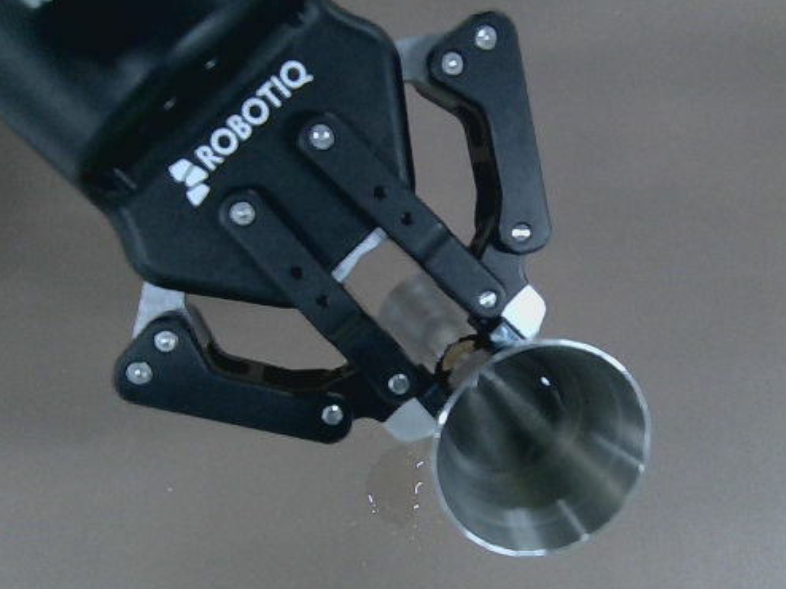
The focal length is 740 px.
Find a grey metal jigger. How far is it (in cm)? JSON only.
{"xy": [543, 438], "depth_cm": 18.1}
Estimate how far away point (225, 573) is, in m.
0.37
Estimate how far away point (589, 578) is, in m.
0.40
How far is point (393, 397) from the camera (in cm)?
19.5
